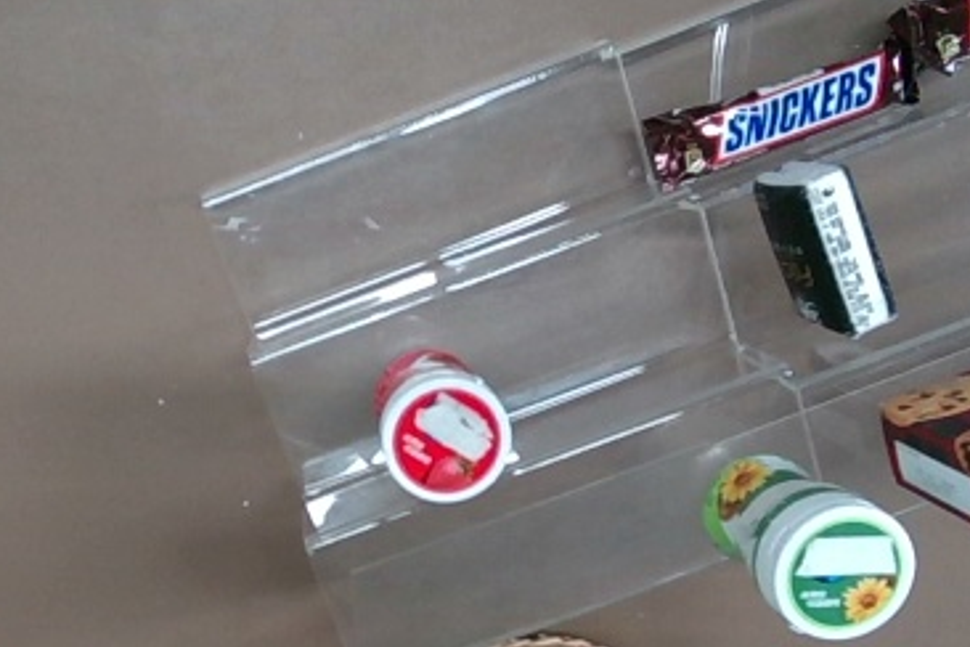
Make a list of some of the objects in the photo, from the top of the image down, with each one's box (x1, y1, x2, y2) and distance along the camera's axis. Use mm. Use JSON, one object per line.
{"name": "chocolate bar", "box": [641, 42, 914, 188], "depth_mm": 496}
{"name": "white jar red lid", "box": [376, 350, 512, 504], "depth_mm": 404}
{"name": "white jar green lid", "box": [705, 456, 917, 639], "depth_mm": 363}

